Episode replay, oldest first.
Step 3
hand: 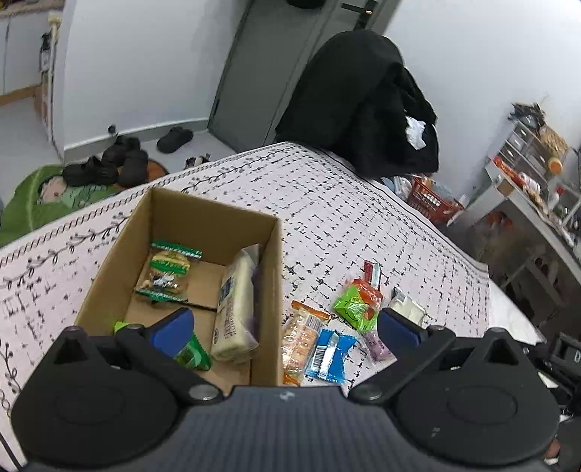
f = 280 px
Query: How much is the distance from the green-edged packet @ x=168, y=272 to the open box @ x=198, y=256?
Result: It comes to 0.050 m.
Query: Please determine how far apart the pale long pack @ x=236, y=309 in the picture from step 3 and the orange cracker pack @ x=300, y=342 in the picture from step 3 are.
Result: approx 0.079 m
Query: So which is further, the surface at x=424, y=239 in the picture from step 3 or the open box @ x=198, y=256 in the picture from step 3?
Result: The surface at x=424, y=239 in the picture from step 3, by depth.
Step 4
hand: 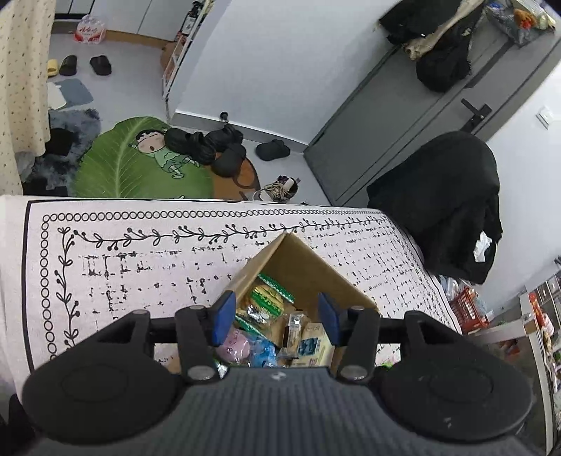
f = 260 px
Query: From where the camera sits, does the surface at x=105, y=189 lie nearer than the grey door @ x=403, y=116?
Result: yes
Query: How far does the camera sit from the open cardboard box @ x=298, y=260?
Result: 0.297 m.
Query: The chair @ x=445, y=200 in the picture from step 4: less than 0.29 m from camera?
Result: no
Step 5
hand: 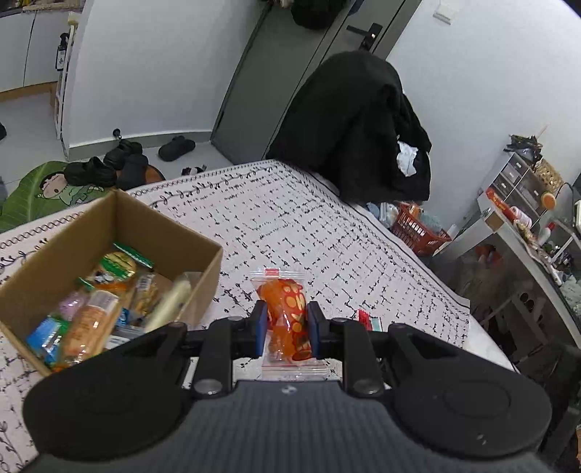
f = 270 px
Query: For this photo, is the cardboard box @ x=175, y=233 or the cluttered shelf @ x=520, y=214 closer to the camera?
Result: the cardboard box
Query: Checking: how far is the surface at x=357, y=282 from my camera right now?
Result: Depth: 0.447 m.
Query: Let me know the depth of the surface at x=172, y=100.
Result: Looks like 1.156 m.
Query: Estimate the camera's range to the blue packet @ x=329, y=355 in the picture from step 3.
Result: Its depth is about 0.279 m.
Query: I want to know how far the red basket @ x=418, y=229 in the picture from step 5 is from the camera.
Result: About 0.610 m from the camera.
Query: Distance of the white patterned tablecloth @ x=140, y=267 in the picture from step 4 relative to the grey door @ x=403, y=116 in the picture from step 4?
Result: The distance is about 1.319 m.
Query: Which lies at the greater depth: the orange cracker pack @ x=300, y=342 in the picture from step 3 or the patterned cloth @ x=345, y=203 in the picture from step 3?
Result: The patterned cloth, by depth.
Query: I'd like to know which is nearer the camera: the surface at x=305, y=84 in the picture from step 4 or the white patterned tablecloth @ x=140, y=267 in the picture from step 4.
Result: The nearer one is the white patterned tablecloth @ x=140, y=267 in the picture from step 4.
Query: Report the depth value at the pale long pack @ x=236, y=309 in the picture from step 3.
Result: Estimated at 0.247 m.
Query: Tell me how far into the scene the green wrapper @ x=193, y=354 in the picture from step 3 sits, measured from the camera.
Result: Roughly 0.216 m from the viewpoint.
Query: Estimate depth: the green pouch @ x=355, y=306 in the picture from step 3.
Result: Its depth is about 0.338 m.
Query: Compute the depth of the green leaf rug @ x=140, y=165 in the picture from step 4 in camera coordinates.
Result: Looks like 0.874 m.
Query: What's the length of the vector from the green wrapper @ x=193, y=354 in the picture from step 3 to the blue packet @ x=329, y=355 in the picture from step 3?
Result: About 0.143 m, straight-line.
